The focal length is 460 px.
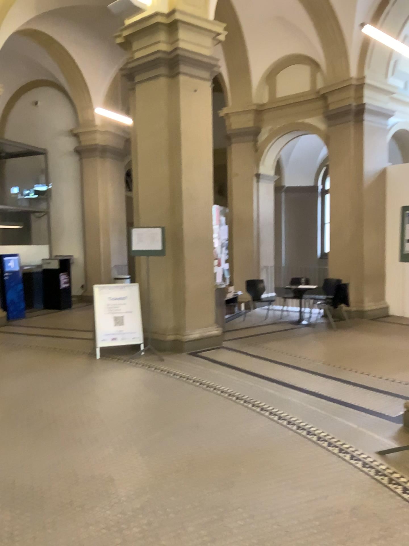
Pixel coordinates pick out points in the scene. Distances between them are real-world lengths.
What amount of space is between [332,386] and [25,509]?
127 inches

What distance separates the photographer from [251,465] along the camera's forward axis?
3.19 meters

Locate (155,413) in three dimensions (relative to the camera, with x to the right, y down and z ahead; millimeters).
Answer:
(-453, 1294, 4152)

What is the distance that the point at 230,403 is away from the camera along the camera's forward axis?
174 inches

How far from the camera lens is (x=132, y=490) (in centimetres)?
290

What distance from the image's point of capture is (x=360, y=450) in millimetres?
3389

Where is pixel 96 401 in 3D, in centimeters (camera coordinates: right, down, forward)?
(-108, 128, 450)

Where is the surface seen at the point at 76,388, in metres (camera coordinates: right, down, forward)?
(-1.37, 1.25, 4.88)

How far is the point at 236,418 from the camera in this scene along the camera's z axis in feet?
13.3

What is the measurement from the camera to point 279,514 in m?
2.64

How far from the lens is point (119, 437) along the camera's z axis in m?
3.67

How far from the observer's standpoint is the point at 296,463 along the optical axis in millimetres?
3215

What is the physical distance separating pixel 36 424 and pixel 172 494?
66.3 inches

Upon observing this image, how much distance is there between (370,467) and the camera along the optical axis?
3141mm
